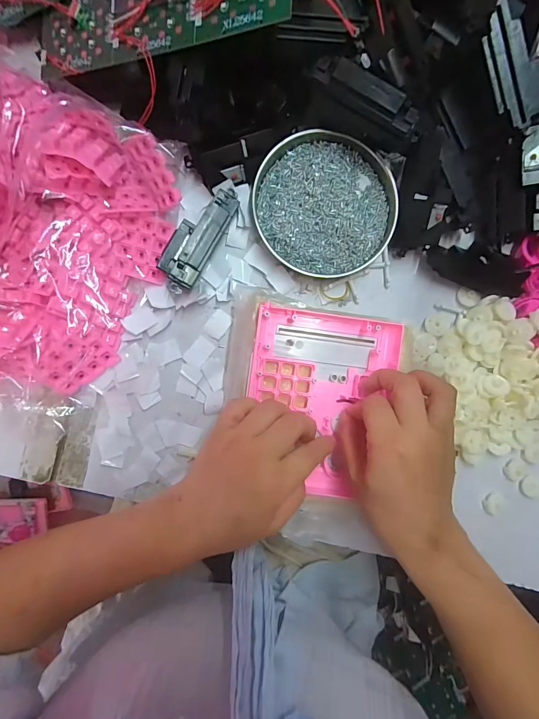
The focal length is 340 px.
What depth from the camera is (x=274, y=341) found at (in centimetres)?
31.8

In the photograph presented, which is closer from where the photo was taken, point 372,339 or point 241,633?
point 241,633

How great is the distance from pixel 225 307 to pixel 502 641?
35.4 cm

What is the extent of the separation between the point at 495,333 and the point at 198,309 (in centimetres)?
29.6

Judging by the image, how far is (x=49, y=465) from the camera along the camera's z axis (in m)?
0.327

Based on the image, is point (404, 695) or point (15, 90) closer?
point (404, 695)

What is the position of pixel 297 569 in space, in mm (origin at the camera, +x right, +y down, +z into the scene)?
(32, 238, 391)

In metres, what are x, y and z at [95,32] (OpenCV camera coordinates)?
(-0.141, -0.264, 0.278)

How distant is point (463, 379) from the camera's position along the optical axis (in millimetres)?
343

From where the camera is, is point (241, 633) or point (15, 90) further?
point (15, 90)

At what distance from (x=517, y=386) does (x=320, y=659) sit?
29.9 centimetres

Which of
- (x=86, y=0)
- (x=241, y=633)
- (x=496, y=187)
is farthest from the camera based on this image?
(x=496, y=187)

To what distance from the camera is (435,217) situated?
0.322 meters

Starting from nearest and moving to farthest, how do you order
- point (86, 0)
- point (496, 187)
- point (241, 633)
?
point (241, 633), point (86, 0), point (496, 187)

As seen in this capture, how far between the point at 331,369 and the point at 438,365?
0.392ft

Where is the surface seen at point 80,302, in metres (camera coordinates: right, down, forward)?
(-0.164, -0.049, 0.299)

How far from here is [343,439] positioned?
0.984 feet

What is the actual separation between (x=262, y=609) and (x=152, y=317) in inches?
10.48

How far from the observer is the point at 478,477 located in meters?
0.364

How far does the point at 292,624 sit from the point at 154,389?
0.766 ft

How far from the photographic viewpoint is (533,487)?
367mm

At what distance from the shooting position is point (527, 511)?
371 mm

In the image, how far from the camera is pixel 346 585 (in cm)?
40.8
